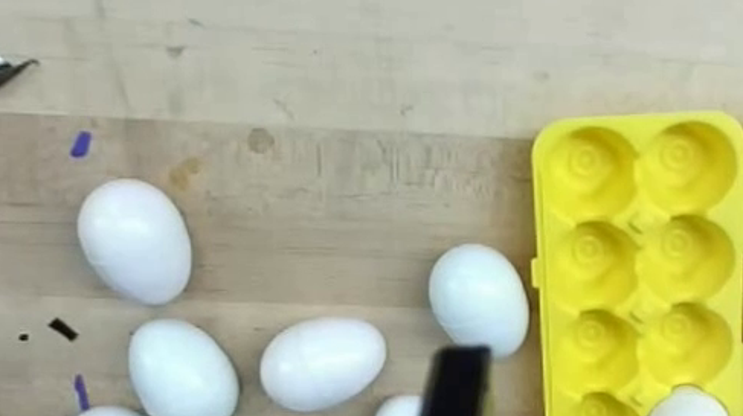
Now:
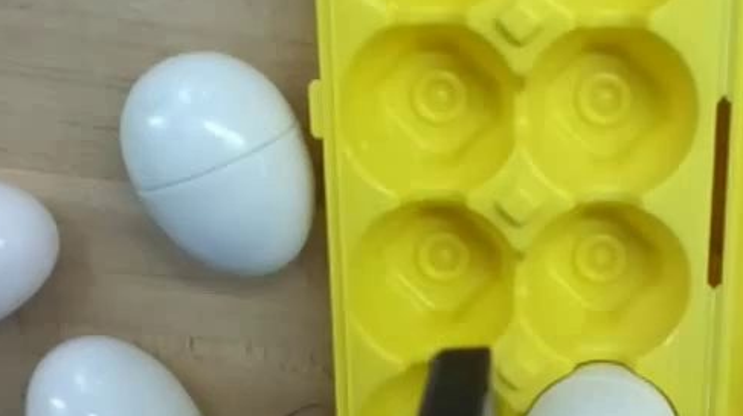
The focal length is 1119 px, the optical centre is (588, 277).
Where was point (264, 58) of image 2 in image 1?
[493, 238]
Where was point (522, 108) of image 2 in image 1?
[639, 259]
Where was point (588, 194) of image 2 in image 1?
[675, 299]
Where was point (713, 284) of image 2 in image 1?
out of view
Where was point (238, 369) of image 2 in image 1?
hidden
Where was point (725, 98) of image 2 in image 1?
out of view
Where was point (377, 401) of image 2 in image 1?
out of view
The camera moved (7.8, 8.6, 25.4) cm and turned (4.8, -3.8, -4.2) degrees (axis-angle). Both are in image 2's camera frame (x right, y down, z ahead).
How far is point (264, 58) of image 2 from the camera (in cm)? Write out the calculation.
In image 1: (493, 238)
Lens distortion: small
Without the rotation = (493, 238) rotated by (-4.8, 3.8, 4.2) degrees = (567, 328)
Disparity in x = 567 − 264 = 303 px
Pixels from centre = 567 − 588 = -21 px
Depth = (focal length × move right − pixels from centre × move ahead) / disparity = (1119 × 7.8 − (-21) × 25.4) / 303 = (8728.2 − (-533.4)) / 303 = 9261.6 / 303 = 30.6 cm
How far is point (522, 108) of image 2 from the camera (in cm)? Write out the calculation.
In image 1: (639, 259)
Lens distortion: small
Without the rotation = (639, 259) rotated by (-4.8, 3.8, 4.2) degrees = (712, 360)
Disparity in y = 360 − 108 = 252 px
Pixels from centre = 360 − 277 = 83 px
Depth = (focal length × move down − pixels from centre × move ahead) / disparity = (1119 × 8.6 − 83 × 25.4) / 252 = (9623.4 − 2108.2) / 252 = 7515.2 / 252 = 29.8 cm
